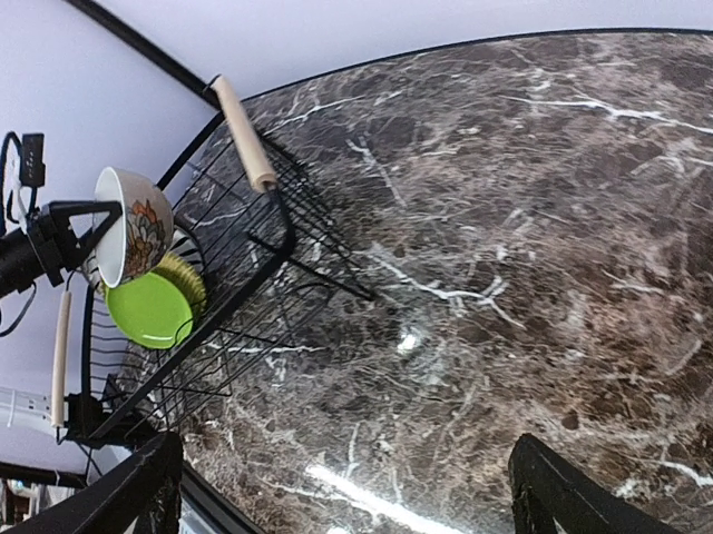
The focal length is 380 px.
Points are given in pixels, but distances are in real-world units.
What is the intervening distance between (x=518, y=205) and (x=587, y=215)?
0.236 ft

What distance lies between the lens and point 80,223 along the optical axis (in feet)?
2.205

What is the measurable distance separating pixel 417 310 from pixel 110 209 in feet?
1.088

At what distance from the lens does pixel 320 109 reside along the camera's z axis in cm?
61.2

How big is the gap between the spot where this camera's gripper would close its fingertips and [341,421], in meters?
0.308

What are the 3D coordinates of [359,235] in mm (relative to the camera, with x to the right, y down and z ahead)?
(16, -39, 459)

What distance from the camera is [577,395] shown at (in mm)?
262

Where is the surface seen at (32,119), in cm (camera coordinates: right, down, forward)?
(-63.5, -30.0, 55.1)

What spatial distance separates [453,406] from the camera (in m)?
0.321

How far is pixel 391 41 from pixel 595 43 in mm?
329

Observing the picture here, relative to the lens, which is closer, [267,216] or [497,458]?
[497,458]

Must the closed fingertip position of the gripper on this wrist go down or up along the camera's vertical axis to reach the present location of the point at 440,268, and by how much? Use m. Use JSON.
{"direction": "up", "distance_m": 0.051}

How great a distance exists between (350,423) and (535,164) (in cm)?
33.3

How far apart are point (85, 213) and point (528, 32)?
0.610m

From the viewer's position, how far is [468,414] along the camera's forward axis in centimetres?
31.0

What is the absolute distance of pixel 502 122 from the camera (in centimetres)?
39.7

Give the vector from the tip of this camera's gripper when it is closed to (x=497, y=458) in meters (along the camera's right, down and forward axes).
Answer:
(0.128, 0.111, 0.186)

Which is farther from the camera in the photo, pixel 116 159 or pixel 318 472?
pixel 116 159

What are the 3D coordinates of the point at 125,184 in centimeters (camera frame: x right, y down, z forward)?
(-19.2, -7.3, 28.9)

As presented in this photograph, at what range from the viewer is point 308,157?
0.579m

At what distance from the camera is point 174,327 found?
0.562 meters

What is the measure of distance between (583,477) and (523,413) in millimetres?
249

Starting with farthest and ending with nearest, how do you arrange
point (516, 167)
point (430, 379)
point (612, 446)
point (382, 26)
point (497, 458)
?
point (382, 26)
point (516, 167)
point (430, 379)
point (497, 458)
point (612, 446)

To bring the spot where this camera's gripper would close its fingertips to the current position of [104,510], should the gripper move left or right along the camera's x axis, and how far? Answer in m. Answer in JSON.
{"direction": "left", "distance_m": 0.048}

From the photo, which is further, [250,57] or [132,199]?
[250,57]

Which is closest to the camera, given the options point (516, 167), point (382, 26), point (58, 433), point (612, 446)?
point (612, 446)

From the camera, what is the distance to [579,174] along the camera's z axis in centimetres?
32.4
